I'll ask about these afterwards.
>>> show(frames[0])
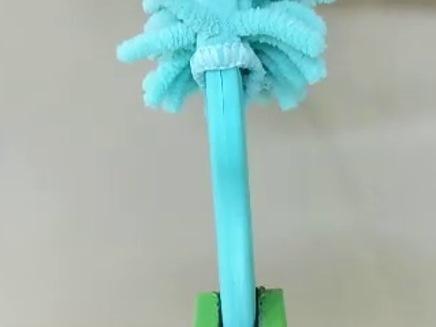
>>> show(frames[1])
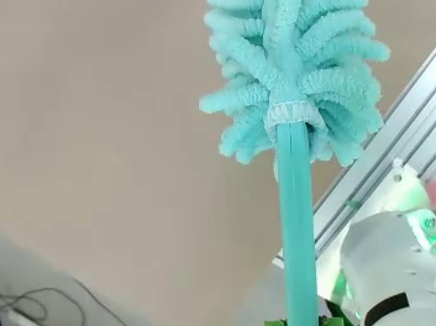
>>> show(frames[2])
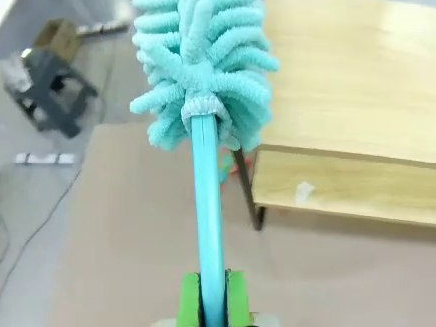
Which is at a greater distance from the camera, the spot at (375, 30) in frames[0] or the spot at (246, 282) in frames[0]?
spot at (375, 30) in frames[0]
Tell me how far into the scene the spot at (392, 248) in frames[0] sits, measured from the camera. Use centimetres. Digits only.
34.9
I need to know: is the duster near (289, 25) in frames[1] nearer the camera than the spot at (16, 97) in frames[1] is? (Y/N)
Y
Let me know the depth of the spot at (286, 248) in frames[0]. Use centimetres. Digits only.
37.3
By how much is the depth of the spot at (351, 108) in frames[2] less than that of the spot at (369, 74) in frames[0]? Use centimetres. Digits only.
4.7
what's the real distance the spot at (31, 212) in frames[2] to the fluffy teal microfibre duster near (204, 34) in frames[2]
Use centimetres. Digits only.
193.7
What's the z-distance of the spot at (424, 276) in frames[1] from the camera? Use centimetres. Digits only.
47.7
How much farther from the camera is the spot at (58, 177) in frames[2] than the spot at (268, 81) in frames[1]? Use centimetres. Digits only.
169.6
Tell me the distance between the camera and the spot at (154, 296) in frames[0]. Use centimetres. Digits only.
40.6
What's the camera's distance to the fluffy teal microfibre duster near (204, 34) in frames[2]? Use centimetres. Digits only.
13.5
